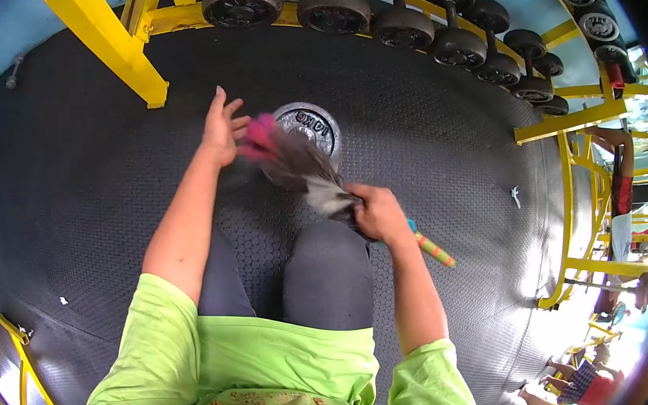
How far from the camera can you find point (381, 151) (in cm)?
71.1

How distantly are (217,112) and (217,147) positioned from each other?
5.8 cm

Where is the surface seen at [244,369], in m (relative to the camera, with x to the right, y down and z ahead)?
(-0.122, 0.271, 0.303)

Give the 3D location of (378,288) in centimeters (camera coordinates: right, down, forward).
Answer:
(10.5, 16.5, 43.4)

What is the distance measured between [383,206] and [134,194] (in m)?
0.654

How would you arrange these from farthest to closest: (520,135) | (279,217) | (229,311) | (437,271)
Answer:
(520,135), (437,271), (279,217), (229,311)

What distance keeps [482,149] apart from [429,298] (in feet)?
2.682

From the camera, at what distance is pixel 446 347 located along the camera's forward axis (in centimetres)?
28.3

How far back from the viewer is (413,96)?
0.759 metres

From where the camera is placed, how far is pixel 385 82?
750 mm

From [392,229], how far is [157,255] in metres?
0.326

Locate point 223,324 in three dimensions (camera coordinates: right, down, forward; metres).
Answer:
(-0.159, 0.200, 0.329)

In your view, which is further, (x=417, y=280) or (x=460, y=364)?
(x=460, y=364)

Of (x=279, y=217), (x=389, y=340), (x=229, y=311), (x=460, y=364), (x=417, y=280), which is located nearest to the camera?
(x=417, y=280)

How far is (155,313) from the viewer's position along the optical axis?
19.0 centimetres

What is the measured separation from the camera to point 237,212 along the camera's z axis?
610 mm

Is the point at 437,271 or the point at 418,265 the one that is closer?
the point at 418,265

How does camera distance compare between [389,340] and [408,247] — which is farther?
[389,340]

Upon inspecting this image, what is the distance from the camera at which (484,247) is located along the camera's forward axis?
2.733 feet

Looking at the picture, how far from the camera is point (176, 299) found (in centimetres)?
22.5

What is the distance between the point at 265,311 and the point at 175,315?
17.93 inches

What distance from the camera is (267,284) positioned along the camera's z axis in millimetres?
624

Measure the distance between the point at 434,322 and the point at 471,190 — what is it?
0.679m
